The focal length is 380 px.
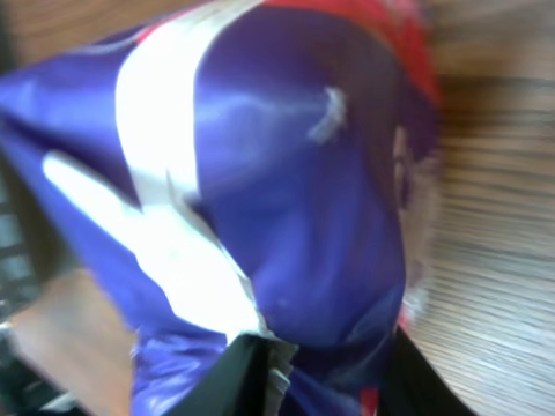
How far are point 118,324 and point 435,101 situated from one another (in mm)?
361

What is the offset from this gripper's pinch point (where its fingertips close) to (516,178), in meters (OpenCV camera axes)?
(0.073, -0.044, 0.025)

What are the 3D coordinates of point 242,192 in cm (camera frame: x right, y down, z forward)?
(-0.7, -0.3, 7.3)

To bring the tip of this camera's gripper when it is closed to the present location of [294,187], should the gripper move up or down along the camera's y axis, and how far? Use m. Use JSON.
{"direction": "up", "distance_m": 0.038}

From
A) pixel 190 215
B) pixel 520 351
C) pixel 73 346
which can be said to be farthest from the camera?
pixel 73 346

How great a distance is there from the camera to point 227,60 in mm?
70

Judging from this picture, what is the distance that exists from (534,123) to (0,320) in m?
0.405

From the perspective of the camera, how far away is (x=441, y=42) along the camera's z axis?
122mm

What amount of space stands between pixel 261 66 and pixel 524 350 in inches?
5.69

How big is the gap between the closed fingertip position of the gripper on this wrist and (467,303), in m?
0.085

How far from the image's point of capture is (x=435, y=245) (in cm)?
14.7

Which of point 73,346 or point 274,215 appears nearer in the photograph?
point 274,215

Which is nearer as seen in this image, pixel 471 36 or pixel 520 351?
pixel 471 36

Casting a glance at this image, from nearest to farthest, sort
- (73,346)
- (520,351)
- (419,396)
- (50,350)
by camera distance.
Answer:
1. (419,396)
2. (520,351)
3. (73,346)
4. (50,350)

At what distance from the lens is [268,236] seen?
75 mm

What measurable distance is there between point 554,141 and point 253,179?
0.100 meters

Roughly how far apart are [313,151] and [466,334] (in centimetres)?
12.6

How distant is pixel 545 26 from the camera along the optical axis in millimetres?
103

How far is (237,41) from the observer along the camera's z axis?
7.2 centimetres

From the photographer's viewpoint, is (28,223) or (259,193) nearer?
(259,193)

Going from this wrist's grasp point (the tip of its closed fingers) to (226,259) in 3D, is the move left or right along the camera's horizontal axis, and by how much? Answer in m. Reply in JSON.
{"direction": "left", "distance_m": 0.019}

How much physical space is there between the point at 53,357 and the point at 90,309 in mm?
235

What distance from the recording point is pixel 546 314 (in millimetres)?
127

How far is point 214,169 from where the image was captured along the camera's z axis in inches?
2.87

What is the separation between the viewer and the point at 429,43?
0.125m

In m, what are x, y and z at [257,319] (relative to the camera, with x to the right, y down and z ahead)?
(-0.004, 0.024, 0.082)

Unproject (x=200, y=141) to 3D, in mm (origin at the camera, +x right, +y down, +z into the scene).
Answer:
(-14, -12, 72)
